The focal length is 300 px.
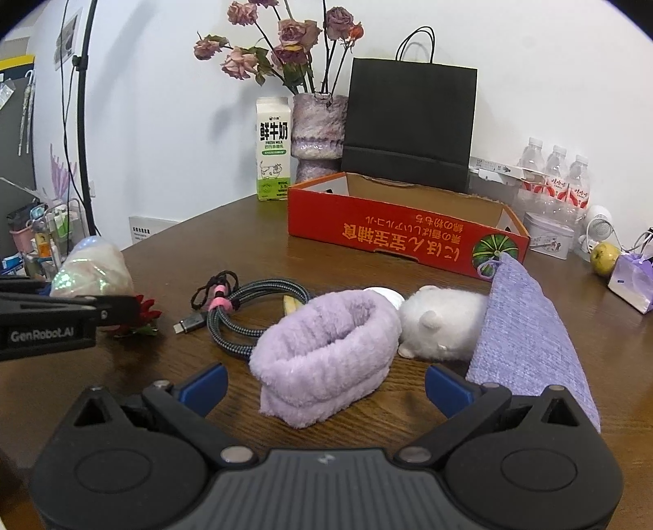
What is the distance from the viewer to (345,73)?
57.4cm

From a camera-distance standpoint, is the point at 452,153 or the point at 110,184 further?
the point at 110,184

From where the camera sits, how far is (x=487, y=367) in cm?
14.0

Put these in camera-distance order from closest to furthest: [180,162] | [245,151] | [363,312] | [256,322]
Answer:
[363,312] < [256,322] < [245,151] < [180,162]

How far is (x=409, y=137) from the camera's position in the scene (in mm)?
507

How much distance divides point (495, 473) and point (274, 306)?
0.240m

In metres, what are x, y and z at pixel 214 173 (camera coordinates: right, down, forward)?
(-0.347, -0.369, 0.832)

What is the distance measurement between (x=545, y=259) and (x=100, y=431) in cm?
60.9

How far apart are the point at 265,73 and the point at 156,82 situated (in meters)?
0.602

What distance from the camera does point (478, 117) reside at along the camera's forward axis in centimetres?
51.8

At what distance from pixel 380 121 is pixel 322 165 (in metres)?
0.156

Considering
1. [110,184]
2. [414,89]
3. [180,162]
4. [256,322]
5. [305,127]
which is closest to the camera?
[256,322]

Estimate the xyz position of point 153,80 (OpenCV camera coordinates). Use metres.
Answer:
(-0.616, -0.756, 0.739)

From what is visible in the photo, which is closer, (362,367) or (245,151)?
(362,367)

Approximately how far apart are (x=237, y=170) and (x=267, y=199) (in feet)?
0.873

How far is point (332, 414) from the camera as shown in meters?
0.164

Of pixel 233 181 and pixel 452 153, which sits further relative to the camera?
pixel 233 181

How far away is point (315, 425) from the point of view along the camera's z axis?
0.166 meters

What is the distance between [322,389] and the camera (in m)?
0.144

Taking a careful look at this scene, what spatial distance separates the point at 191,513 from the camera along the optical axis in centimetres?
3.7

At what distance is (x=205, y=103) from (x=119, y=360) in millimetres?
848

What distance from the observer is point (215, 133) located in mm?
766

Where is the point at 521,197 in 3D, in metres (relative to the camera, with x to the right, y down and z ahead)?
(0.404, -0.203, 0.515)
